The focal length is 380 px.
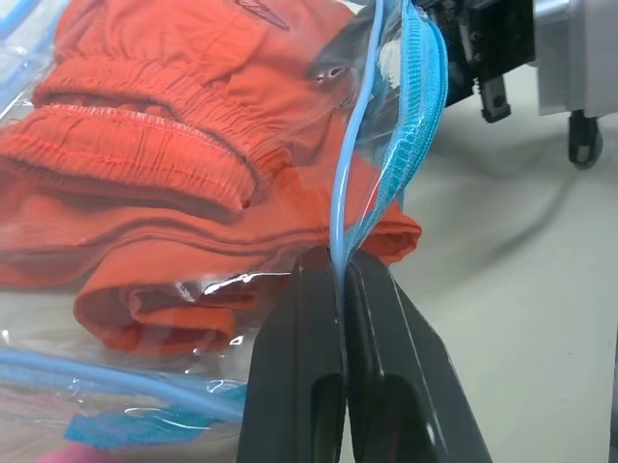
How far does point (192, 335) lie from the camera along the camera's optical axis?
124 millimetres

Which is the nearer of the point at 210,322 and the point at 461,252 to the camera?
the point at 210,322

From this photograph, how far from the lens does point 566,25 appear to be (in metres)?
0.153

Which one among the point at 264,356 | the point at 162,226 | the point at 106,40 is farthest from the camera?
the point at 106,40

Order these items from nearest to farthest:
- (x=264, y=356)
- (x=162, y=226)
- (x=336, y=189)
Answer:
(x=264, y=356), (x=336, y=189), (x=162, y=226)

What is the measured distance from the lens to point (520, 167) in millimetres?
212

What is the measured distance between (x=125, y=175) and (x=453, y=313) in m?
0.143

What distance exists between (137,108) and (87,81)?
3.1 cm

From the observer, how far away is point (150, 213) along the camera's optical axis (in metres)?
0.137

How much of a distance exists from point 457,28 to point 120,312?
0.188m

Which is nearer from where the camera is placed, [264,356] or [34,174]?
[264,356]

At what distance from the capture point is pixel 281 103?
0.177m

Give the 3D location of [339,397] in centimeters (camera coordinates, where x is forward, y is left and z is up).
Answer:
(6.0, -0.5, -2.7)

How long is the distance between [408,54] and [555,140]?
16.0cm

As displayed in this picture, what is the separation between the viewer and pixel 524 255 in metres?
0.181

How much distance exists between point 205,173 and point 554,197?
0.185m

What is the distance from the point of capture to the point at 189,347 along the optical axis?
0.413ft

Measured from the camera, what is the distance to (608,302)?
0.566 feet

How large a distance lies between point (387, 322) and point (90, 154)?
5.21 inches

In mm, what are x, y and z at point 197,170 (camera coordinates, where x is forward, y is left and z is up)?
(143, 42, 23)

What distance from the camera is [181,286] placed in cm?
12.3

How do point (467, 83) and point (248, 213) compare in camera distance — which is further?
point (467, 83)

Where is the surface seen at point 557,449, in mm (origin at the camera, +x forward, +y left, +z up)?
(134, -91, -79)
